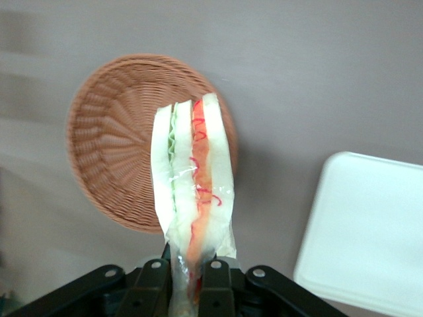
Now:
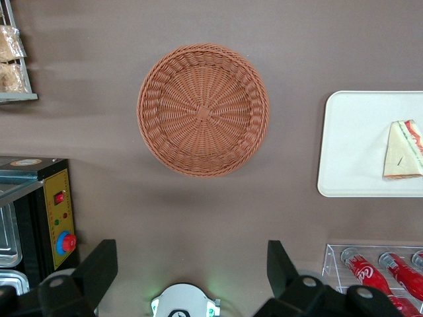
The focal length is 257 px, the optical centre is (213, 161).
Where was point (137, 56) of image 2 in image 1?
[87, 59]
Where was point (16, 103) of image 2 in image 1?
out of view
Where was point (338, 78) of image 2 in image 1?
[352, 133]
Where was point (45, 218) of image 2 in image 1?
out of view
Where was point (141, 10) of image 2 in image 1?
[99, 1]
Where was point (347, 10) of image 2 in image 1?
[381, 37]
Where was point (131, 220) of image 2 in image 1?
[57, 255]
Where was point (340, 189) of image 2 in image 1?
[330, 288]
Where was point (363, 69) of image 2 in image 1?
[393, 127]
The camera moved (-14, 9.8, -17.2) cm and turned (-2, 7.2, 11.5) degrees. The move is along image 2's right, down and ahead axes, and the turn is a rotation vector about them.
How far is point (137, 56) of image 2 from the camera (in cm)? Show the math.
Same point in image 1: (87, 59)
Lens distortion: small
Corrected for the turn = (87, 59) rotated by (2, -7.2, -11.5) degrees = (21, 73)
Shift in x = 21 − 137 = -116 px
Pixels from centre = 21 − 213 = -192 px
Depth = (focal length × move right − pixels from centre × move ahead) ÷ shift = (257 × (-14) − (-192) × (-17.2)) ÷ (-116) = (-3598 − 3302.4) ÷ (-116) = -6900.4 ÷ (-116) = 59.5 cm
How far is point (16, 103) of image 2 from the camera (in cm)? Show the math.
Same point in image 1: out of view, so can't triangulate
Depth by eye ≈ 62.3 cm
